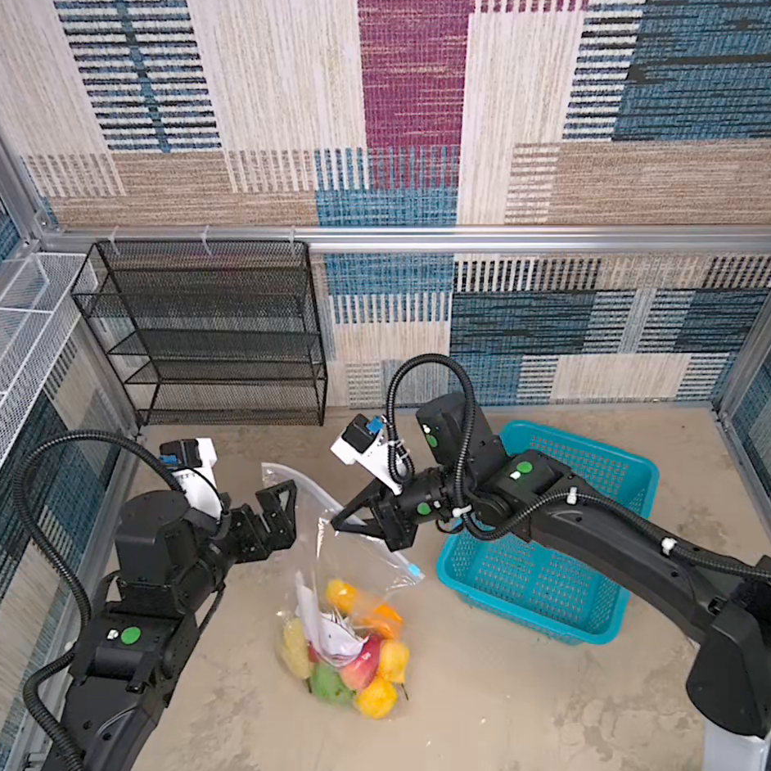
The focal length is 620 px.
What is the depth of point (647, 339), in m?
1.151
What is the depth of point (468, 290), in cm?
106.8
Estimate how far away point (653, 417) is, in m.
1.234
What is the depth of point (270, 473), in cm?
79.8
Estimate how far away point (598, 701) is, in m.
0.872
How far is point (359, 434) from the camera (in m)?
0.667
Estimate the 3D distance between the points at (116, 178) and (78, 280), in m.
0.158
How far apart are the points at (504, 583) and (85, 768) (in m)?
0.675
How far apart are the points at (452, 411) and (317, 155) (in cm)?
49.2
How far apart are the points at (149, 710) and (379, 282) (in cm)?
77.2
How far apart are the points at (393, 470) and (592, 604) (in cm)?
47.4
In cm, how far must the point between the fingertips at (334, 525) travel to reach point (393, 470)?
12.2
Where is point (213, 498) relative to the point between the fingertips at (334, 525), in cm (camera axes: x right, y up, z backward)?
-14.1, 3.2, 1.6
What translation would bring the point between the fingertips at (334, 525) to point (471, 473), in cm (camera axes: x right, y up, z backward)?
15.4, 6.2, 11.5
